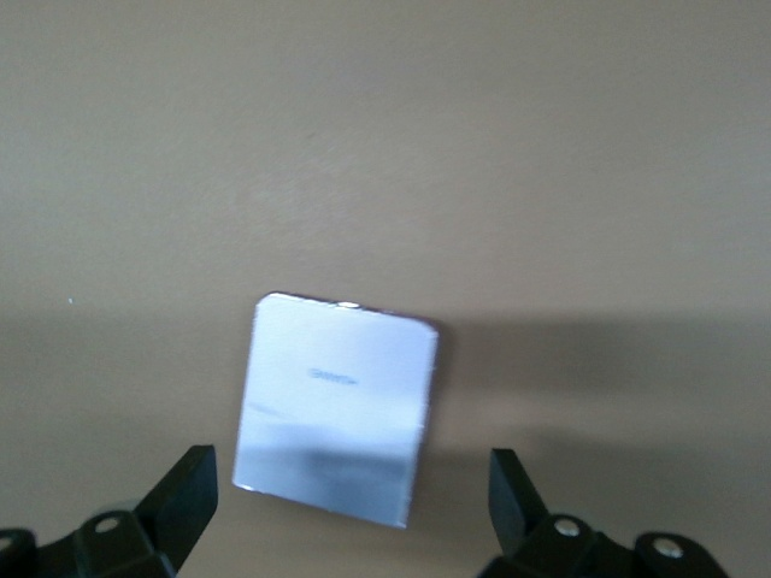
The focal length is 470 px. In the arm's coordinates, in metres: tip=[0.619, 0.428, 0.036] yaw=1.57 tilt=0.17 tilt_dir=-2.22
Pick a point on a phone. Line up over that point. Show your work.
Phone: pixel (335, 410)
Going straight down, the gripper lands at: (369, 438)
Offset right in the image ≈ -0.013 m
Offset up in the image ≈ 0.011 m
Image right, in the arm's axes = (cos(yaw), sin(yaw)) = (cos(1.57), sin(1.57)) = (0.001, 1.000)
Image up, in the arm's axes = (-sin(yaw), cos(yaw)) = (-1.000, 0.001)
Move = offset right * image right + offset up * image up = -0.013 * (0.001, 1.000) + 0.011 * (-1.000, 0.001) = (-0.011, -0.013) m
Target = tip + move = (0.619, 0.428) + (-0.011, -0.013) = (0.608, 0.415) m
Distance to move = sqrt((-0.011)^2 + (-0.013)^2) = 0.017 m
Lined up before moving (within 0.02 m)? 0.017 < 0.02, so yes
